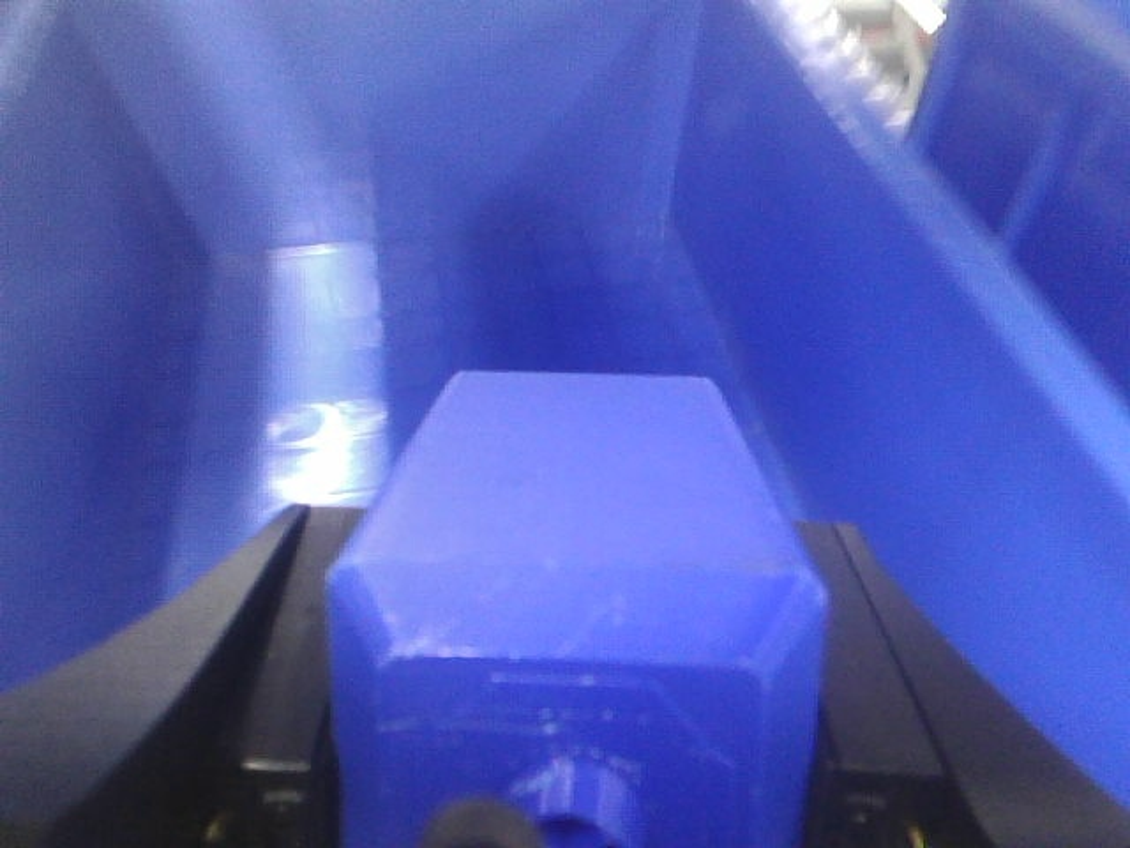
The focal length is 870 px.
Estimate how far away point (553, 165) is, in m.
0.500
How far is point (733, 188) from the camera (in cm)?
42.7
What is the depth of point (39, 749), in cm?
6.4
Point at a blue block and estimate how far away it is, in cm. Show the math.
Location: (578, 599)
Opposite edges: (330, 608), (823, 611)
Apparent span = sqrt((823 - 330)^2 + (611 - 608)^2) = 493 px
Physical span: about 4.2 cm
Distance = focal length * physical span / apparent span = 870 * 4.2 / 493 = 7.4 cm
